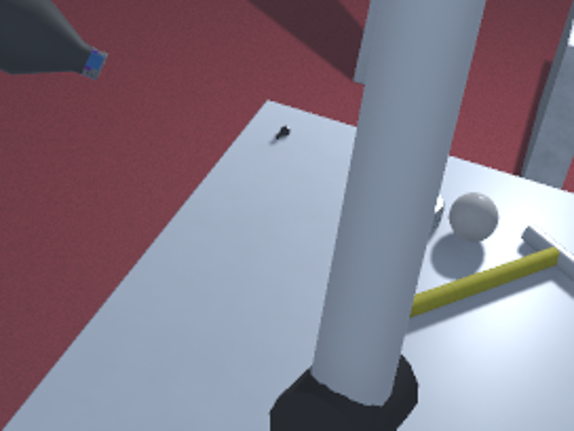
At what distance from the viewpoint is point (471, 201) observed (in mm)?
1374

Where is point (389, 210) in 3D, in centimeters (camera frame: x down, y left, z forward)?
(-0.4, -7.9, 79.5)

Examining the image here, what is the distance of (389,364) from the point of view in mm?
892

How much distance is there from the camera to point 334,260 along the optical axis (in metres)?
0.858

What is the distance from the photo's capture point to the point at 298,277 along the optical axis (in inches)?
50.65

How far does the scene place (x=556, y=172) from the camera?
2.589 m

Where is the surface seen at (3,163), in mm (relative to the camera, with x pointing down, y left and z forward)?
(-130, 703, 2630)

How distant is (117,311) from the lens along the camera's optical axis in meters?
1.186

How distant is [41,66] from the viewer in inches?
41.10

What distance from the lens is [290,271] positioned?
1294 mm

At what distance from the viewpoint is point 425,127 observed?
756mm

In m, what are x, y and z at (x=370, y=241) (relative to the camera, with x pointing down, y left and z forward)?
(0.020, -0.066, 0.816)
